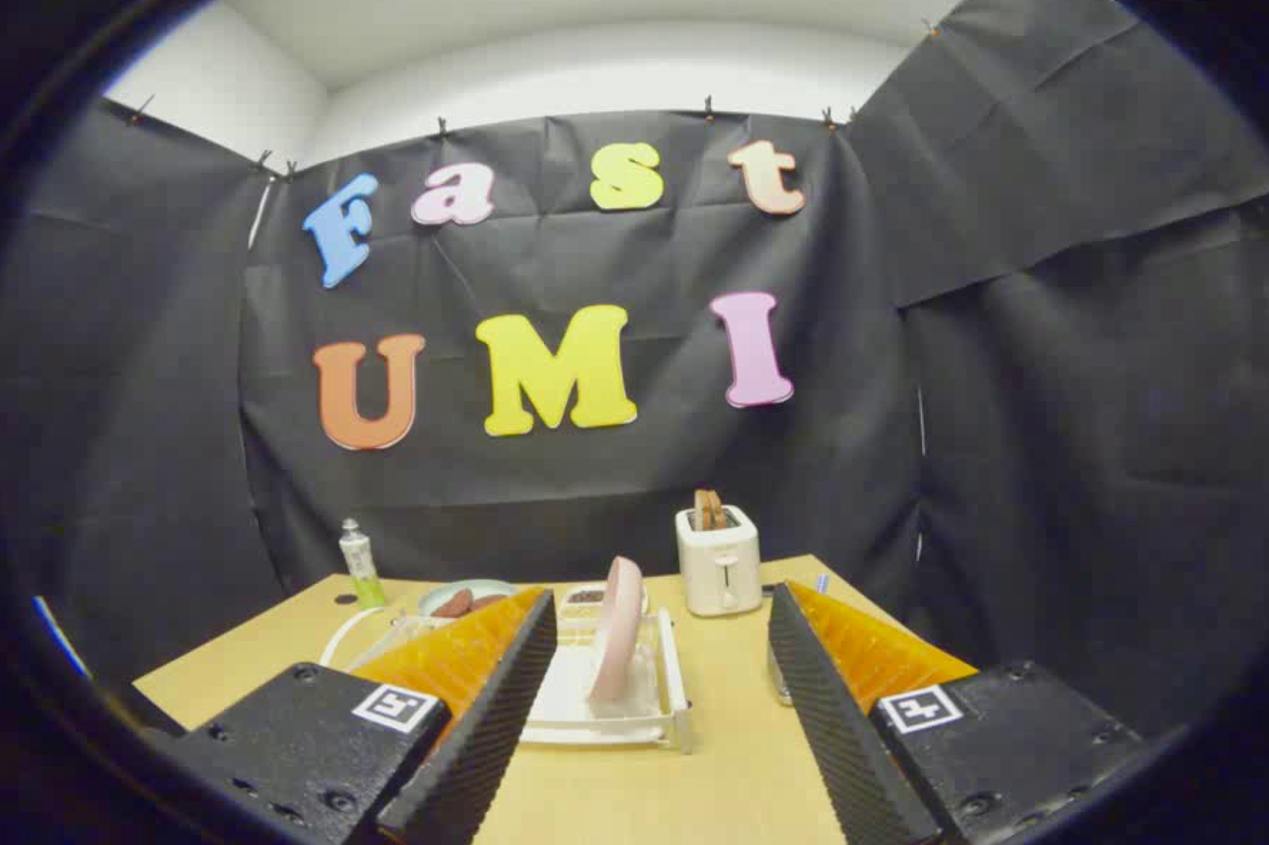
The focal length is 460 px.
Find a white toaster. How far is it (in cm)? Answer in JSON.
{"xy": [720, 561], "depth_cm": 69.9}
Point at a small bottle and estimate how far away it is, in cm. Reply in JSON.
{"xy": [361, 561], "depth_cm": 67.4}
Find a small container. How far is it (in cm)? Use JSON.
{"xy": [585, 595], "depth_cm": 82.7}
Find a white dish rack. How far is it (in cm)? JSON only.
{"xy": [567, 680], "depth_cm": 50.0}
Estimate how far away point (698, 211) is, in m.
1.085
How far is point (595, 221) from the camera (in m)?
1.052
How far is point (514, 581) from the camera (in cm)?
98.5
